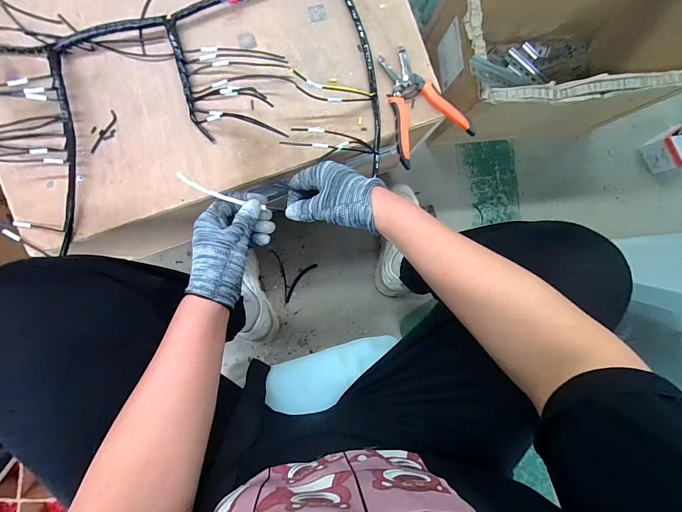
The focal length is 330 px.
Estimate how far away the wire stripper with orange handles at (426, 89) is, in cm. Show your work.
Edge pixels: (379, 56), (474, 134)
Physical span ≈ 17.9 cm
Span in the image = √((474 - 379)² + (134 - 56)²) = 123 px
Distance = focal length · physical span / span in the image = 330 · 17.9 / 123 = 48.0 cm
